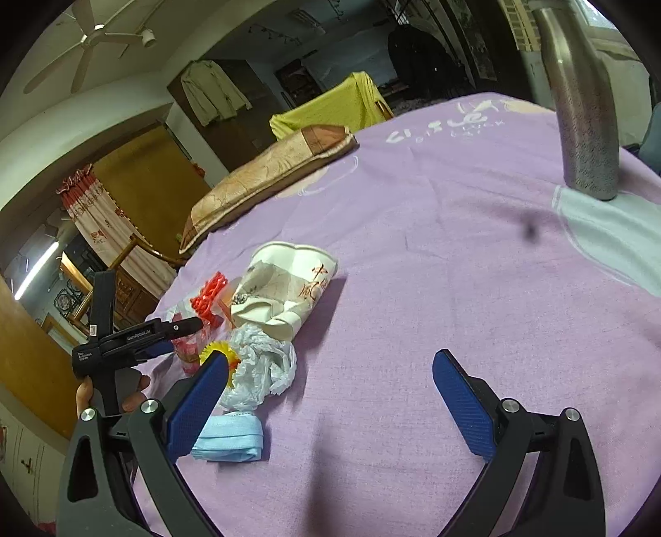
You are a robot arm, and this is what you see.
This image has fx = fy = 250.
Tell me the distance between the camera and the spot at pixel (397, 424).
~12.5 cm
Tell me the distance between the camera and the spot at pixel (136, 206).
~157.6 cm
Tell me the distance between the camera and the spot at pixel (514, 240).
~16.4 cm
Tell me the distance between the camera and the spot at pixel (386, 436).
~12.4 cm
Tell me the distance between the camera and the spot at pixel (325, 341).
~19.9 cm
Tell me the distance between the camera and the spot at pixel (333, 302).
~22.6 cm
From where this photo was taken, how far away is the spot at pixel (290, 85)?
~388.3 cm
